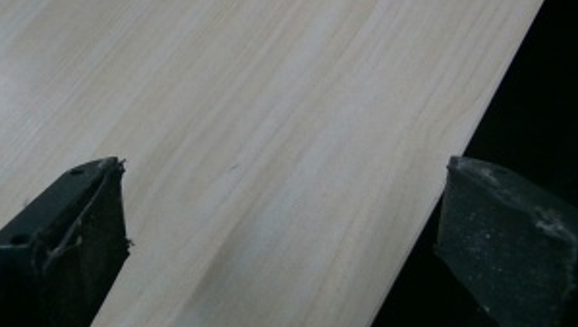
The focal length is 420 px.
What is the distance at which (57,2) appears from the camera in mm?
184

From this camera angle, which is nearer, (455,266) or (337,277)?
(455,266)

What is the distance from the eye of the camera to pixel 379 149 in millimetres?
130

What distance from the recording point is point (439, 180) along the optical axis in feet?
0.41

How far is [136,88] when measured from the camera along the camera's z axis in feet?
0.51

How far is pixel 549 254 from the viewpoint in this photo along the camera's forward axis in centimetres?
6.9

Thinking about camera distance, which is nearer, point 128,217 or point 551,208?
point 551,208

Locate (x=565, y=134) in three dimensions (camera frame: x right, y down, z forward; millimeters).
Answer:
(80, -9, 129)

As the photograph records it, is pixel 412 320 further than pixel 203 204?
No

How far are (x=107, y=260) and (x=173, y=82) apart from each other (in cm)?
8.7

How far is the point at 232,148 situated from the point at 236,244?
32 mm

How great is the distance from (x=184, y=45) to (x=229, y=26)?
0.02 meters

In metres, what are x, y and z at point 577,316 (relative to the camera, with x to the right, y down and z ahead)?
(0.043, 0.023, 0.067)

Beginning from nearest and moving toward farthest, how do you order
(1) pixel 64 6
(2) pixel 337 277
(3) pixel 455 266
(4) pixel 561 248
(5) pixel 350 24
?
1. (4) pixel 561 248
2. (3) pixel 455 266
3. (2) pixel 337 277
4. (5) pixel 350 24
5. (1) pixel 64 6

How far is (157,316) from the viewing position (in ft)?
0.39

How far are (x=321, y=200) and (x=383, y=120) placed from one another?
0.105ft

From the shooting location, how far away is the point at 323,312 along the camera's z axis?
114 mm

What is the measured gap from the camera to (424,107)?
13.3 cm

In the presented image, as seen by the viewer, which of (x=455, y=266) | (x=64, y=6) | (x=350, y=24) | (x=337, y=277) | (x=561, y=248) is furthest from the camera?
(x=64, y=6)

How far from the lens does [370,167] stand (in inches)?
5.05

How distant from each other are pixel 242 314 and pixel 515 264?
70 mm

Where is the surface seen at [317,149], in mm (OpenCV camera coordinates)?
(9, -4, 133)
